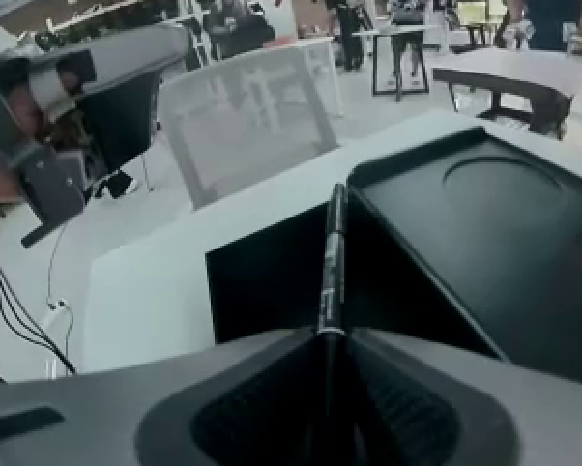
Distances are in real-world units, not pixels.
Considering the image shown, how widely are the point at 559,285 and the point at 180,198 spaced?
7.834 feet

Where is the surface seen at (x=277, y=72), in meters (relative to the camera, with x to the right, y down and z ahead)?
(-0.052, -0.468, 0.777)

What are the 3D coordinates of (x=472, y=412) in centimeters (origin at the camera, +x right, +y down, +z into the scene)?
(3.9, 4.3, 5.5)

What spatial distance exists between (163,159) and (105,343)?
3088 millimetres

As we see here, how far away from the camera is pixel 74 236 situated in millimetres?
2209

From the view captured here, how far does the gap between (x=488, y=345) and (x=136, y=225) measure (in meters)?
2.353

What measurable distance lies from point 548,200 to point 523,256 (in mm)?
59

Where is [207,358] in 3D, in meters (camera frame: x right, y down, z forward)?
(-0.025, 0.037, 0.086)

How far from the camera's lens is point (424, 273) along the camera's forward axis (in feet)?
0.461

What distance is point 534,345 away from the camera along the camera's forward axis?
0.094 meters

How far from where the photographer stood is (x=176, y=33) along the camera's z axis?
0.167 meters

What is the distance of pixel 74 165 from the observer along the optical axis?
18.6 centimetres

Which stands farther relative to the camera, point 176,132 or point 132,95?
point 176,132

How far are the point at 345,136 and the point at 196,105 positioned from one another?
6.295 ft

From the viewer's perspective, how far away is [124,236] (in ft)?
6.672

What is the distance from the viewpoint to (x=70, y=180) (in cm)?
18.9

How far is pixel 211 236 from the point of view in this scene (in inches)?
12.97

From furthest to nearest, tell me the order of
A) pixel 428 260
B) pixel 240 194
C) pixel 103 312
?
1. pixel 240 194
2. pixel 103 312
3. pixel 428 260

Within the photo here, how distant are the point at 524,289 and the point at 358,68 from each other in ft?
16.210

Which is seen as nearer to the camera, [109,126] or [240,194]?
[109,126]

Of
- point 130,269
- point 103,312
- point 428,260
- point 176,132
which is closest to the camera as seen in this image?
point 428,260

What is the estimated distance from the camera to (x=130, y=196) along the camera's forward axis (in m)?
2.498

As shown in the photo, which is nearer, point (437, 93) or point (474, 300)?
point (474, 300)
